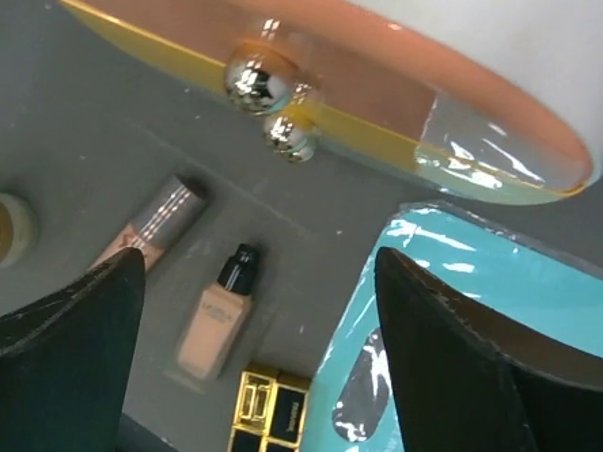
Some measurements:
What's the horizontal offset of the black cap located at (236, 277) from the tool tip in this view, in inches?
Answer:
0.7 in left
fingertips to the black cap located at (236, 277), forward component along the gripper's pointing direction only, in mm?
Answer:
about 99 mm
